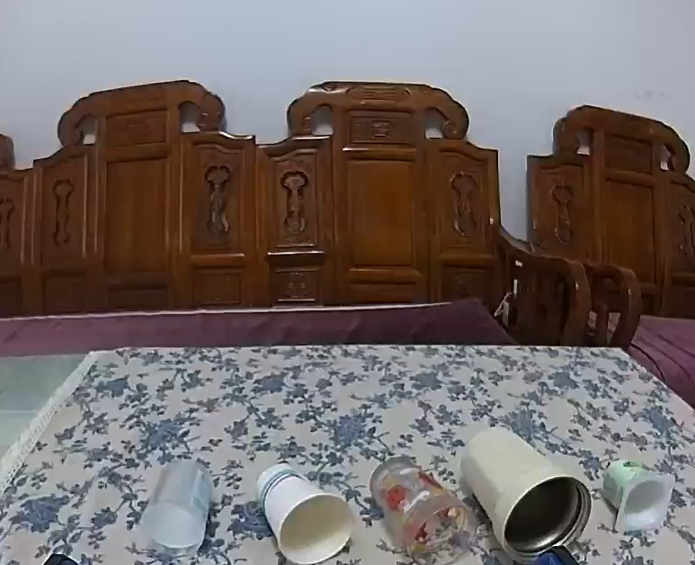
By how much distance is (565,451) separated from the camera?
0.627 m

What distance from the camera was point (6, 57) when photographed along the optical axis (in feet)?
4.883

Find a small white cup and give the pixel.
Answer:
[638, 496]

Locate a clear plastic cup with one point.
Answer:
(181, 506)

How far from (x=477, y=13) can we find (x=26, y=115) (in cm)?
144.8

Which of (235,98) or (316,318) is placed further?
(235,98)

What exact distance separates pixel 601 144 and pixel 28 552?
5.857 feet

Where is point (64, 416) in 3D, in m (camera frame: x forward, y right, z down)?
(0.677, -0.392, 0.171)

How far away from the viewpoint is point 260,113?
1.596 meters

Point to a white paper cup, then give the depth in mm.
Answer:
(307, 514), 430 mm

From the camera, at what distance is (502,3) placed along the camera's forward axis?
1560 mm

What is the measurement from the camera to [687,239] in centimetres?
162.9

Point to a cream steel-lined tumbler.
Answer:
(524, 497)

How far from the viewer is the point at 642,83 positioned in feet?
5.309

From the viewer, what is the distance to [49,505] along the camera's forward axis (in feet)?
1.585

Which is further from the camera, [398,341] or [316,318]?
[316,318]

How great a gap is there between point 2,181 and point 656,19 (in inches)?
88.63

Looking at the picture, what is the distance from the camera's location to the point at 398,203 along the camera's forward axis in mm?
1598

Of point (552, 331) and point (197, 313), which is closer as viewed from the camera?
point (552, 331)

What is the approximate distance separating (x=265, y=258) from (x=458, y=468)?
108.1 cm

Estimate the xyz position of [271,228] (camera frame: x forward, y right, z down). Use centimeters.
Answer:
(157.9, -21.6, -15.9)
